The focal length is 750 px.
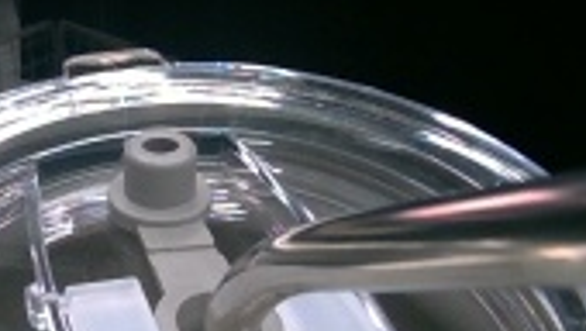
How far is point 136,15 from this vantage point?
61.24 inches

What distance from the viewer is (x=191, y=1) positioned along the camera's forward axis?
137.2 centimetres

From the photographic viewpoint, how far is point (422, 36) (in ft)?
3.134

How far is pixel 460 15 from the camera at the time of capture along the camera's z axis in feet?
2.951

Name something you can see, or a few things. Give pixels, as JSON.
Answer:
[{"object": "bent metal straw", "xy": [522, 218]}]

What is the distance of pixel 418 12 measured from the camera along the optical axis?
94.9 centimetres
